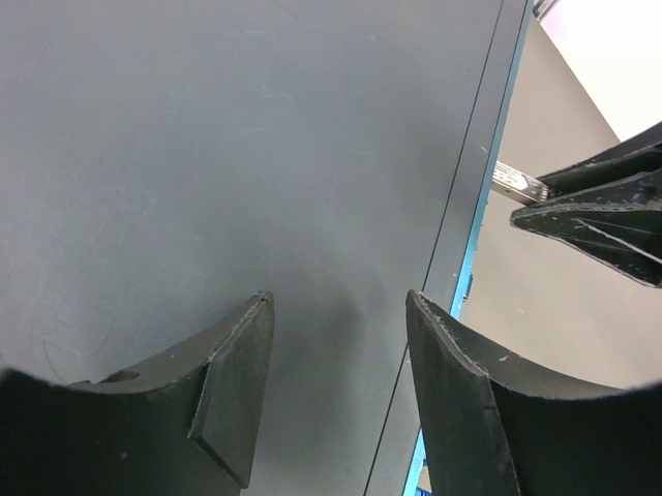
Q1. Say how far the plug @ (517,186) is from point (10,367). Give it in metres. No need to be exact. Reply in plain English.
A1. As the crow flies, the plug @ (517,186) to point (10,367) is 0.24 m.

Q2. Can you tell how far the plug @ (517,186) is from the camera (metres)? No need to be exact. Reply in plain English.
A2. From the lens, the plug @ (517,186) is about 0.22 m away.

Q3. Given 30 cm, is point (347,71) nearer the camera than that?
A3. Yep.

